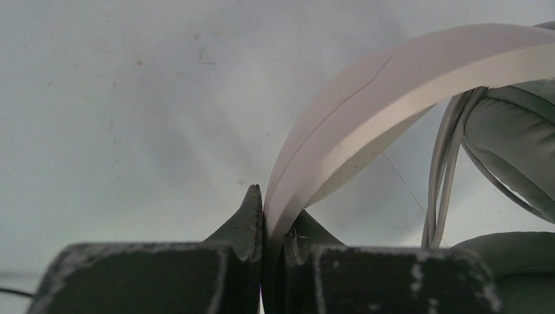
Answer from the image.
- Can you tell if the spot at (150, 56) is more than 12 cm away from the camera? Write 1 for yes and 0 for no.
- 1
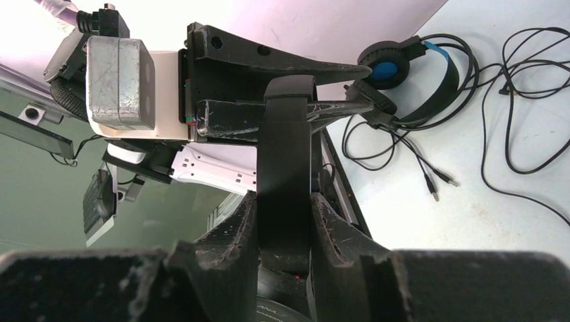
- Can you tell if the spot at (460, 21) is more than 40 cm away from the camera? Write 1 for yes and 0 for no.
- 1
